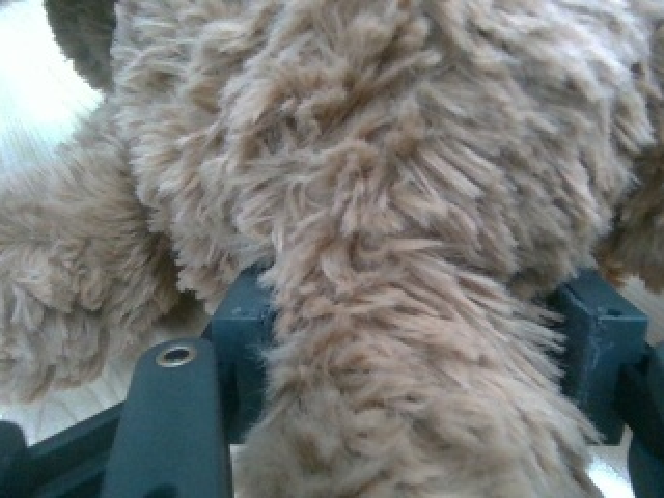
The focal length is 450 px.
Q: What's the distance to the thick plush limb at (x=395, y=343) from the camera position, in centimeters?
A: about 6.8 cm
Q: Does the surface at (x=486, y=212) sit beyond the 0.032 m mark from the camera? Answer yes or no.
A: yes
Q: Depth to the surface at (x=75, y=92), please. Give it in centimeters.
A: about 28.1 cm
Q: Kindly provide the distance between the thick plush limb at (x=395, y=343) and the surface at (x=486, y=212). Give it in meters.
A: about 0.026 m
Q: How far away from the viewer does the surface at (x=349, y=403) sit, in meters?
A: about 0.065 m
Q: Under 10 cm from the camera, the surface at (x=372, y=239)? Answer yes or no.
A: yes
